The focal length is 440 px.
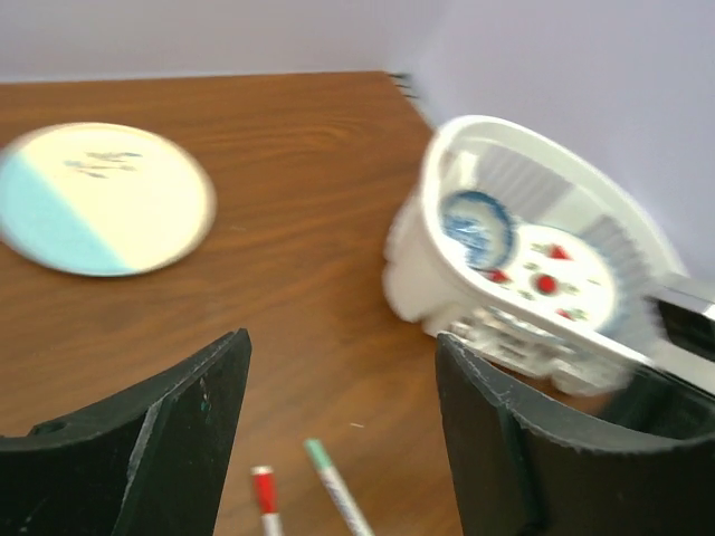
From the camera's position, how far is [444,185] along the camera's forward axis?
2.070ft

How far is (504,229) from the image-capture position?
0.611m

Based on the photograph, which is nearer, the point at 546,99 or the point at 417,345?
the point at 417,345

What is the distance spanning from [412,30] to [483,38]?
0.444 feet

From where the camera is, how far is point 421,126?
81.4cm

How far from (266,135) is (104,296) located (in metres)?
0.324

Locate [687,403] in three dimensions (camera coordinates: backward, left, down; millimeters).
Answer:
(-233, -175, 71)

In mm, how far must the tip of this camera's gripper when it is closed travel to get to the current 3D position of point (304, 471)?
323

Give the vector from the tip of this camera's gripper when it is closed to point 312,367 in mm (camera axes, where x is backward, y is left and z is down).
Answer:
(-329, 49, 81)

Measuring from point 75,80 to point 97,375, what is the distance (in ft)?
1.277

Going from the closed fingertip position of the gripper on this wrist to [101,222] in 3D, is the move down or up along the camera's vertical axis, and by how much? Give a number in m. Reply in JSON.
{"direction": "up", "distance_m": 0.076}

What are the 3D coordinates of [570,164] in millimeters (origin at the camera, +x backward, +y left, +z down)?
(-652, -310, -161)

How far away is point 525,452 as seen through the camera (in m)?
0.069

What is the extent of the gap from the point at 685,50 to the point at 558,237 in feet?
0.928

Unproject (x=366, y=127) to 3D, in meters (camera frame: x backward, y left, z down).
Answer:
(-0.741, -0.004, -0.245)

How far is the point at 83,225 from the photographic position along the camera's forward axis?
1.453 feet

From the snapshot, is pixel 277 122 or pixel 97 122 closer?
pixel 97 122

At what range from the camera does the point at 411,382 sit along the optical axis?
0.520 metres

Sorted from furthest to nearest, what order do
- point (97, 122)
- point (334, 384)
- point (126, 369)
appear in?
point (97, 122)
point (334, 384)
point (126, 369)

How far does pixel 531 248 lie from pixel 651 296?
1.347ft

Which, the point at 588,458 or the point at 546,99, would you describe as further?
the point at 546,99

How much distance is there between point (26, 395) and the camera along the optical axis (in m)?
0.359

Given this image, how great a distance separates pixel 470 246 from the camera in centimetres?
61.0

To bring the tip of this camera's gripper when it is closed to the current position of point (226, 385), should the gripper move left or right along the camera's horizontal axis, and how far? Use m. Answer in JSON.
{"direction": "left", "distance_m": 0.031}

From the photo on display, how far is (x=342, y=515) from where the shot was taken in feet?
1.356

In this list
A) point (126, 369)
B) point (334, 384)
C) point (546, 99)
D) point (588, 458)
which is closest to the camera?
point (588, 458)

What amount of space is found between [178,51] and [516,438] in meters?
0.679
